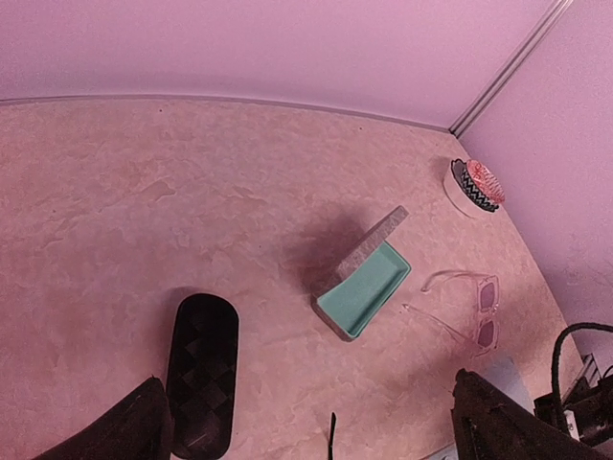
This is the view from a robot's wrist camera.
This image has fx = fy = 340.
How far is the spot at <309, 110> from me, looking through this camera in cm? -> 63 cm
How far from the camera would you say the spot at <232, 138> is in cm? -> 50 cm
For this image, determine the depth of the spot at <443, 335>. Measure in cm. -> 45 cm
